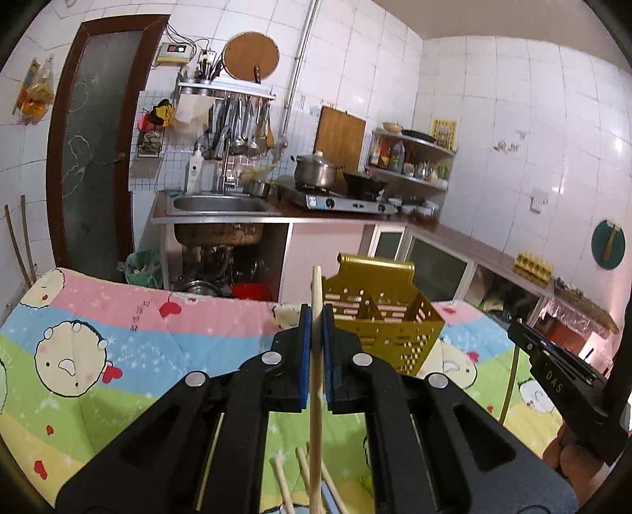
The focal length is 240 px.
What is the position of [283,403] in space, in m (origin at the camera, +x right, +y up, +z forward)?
(-0.010, -0.044, 0.061)

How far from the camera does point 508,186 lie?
140.0 centimetres

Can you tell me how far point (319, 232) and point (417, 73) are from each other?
2078 millimetres

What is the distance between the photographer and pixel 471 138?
1591 millimetres

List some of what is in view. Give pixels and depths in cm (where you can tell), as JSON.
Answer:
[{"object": "wooden chopstick", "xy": [316, 414], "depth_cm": 9.8}, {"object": "cartoon-print quilt", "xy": [98, 348]}, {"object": "kitchen sink", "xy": [217, 206]}, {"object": "yellow perforated utensil basket", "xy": [381, 320]}]

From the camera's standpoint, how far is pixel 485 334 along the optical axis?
16.53 inches

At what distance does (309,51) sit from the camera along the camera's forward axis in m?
1.282

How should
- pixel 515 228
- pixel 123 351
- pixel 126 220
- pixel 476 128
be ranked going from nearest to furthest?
pixel 123 351
pixel 126 220
pixel 515 228
pixel 476 128

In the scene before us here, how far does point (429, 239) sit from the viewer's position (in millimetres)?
1464

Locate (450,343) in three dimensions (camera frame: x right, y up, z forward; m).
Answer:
(0.258, -0.176, 0.394)

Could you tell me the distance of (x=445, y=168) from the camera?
1.812m

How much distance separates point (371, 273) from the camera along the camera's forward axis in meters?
0.301

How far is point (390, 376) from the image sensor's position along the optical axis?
0.212ft

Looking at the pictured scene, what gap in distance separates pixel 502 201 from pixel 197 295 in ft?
6.647

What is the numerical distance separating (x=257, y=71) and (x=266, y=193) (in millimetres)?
805

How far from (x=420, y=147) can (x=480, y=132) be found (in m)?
0.579

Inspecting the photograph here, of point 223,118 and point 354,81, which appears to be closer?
point 223,118

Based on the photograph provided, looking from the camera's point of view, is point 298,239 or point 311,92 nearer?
point 298,239
